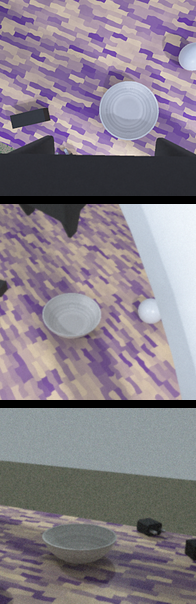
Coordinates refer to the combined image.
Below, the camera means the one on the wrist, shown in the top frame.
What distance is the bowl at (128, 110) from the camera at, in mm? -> 362
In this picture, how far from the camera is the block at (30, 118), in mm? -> 372
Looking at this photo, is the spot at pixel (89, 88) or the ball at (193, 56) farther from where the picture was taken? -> spot at pixel (89, 88)
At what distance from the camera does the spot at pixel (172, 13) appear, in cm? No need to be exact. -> 36
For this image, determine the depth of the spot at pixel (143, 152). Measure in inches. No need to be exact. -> 14
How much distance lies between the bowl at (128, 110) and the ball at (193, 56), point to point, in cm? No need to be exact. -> 17
